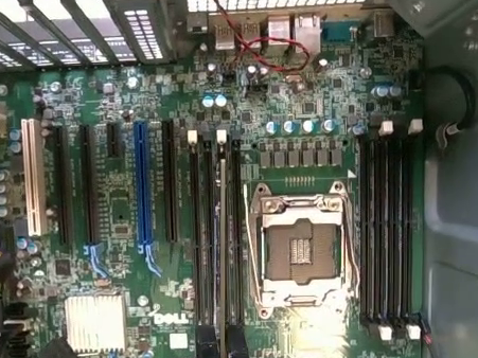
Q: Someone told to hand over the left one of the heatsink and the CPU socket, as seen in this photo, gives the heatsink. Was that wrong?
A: no
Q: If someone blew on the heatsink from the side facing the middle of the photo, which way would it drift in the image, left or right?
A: left
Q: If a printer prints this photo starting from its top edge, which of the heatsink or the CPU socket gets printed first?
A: the CPU socket
